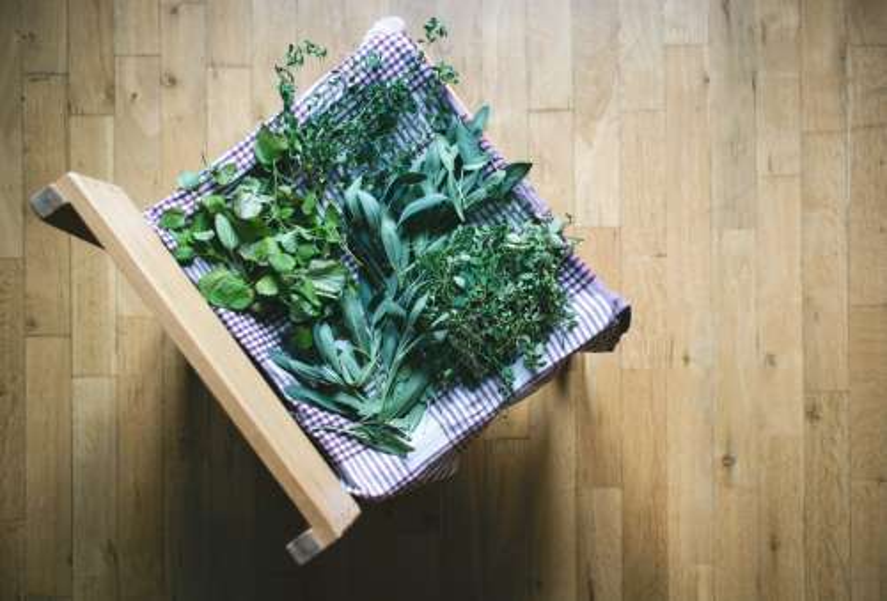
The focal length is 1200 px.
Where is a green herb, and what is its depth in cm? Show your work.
Location: (495, 296)
Opposite edges: (465, 382), (525, 224)
Size in the image = √((525 - 465)² + (382 - 224)²) = 169 px
True size ≈ 16.8 cm
Distance from the camera = focal length × true size / size in the image = 1200 × 16.8 / 169 = 119.3 cm
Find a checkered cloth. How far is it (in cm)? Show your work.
Location: (455, 401)
Opposite edges: (334, 71), (455, 468)
Size in the image = √((455 - 334)² + (468 - 71)²) = 415 px
True size ≈ 41.9 cm
Distance from the camera = focal length × true size / size in the image = 1200 × 41.9 / 415 = 121.2 cm
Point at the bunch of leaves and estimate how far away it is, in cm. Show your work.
Location: (263, 249)
Opposite edges: (164, 213), (346, 279)
Size in the image = √((346 - 164)² + (279 - 213)²) = 194 px
True size ≈ 19.5 cm
Distance from the camera = focal length × true size / size in the image = 1200 × 19.5 / 194 = 120.6 cm
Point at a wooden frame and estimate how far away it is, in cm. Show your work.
Location: (204, 351)
Opposite edges: (70, 174), (343, 532)
Size in the image = √((343 - 70)² + (532 - 174)²) = 450 px
True size ≈ 40.5 cm
Distance from the camera = focal length × true size / size in the image = 1200 × 40.5 / 450 = 108.0 cm
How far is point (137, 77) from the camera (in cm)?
150.9
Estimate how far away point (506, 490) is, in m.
1.507
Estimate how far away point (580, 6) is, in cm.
152.0
